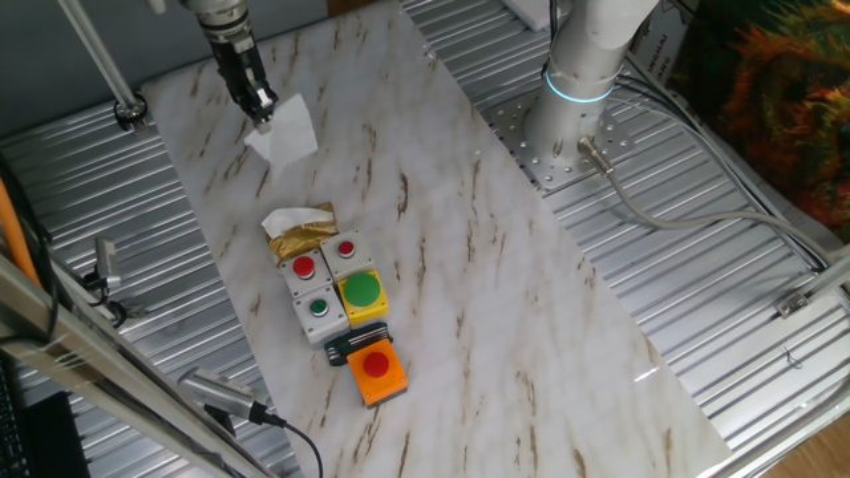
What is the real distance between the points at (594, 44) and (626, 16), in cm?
6.7
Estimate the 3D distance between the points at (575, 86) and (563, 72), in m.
0.03
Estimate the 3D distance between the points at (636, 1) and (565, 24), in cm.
13.2
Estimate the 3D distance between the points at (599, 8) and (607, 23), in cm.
3.6
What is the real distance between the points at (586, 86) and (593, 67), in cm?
4.7
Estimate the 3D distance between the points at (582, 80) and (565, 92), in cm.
4.5
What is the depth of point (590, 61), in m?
1.01
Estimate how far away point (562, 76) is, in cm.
106.3
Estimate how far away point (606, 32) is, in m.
0.95
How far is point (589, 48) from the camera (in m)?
0.98
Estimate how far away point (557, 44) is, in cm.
104.0
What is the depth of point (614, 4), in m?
0.90
